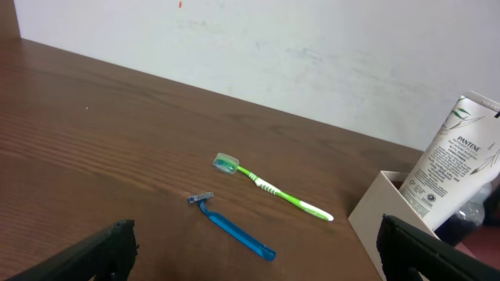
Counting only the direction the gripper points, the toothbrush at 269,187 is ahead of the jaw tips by 23 centimetres.
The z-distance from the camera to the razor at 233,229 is 29 centimetres.
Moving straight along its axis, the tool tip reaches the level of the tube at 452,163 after 14 centimetres.
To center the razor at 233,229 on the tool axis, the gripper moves 2 centimetres to the left and 15 centimetres down.
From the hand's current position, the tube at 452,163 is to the right.
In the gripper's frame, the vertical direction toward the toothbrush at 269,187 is down.
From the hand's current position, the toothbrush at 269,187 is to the right.
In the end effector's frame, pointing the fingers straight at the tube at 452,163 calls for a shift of 20 centimetres to the right and 5 centimetres down.
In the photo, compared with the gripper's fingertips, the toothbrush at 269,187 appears higher.
